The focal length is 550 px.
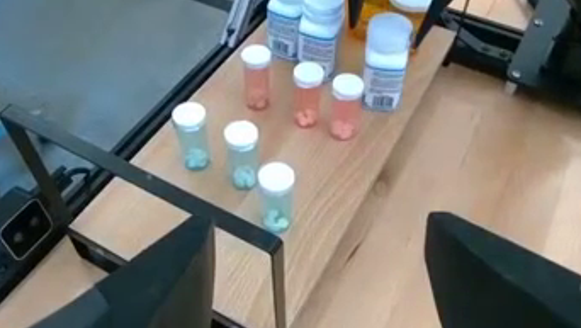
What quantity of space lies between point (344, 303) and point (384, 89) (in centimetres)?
20.0

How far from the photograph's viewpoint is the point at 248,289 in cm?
41.0

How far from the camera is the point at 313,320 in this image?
44.4 cm

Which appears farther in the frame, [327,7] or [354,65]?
[354,65]

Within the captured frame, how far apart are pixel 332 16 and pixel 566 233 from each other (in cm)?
29.0

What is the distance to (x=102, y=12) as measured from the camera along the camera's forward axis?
82.38 inches

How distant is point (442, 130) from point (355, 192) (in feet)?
0.523

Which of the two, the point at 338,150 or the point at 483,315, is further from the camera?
the point at 338,150

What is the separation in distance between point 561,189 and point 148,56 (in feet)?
5.392

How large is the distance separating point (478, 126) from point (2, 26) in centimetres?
200.6

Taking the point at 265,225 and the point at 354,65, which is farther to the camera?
the point at 354,65

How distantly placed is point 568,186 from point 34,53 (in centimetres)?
188.6

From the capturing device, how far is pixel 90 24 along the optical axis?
2.045m

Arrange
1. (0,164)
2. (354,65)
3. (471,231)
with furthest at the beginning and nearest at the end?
1. (0,164)
2. (354,65)
3. (471,231)

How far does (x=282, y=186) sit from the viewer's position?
0.396m

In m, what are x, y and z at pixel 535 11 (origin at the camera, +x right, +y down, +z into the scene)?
(0.301, -0.188, 0.669)

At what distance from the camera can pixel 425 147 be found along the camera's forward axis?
56.1cm

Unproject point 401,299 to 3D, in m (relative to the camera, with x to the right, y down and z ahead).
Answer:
(0.091, 0.112, 0.456)

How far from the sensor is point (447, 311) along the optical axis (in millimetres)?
99

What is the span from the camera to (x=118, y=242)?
43.5 centimetres

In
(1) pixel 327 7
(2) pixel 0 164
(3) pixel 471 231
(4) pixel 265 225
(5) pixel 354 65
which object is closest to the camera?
(3) pixel 471 231

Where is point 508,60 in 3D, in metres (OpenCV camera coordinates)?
(0.245, -0.117, 0.616)

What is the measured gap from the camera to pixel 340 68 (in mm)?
566
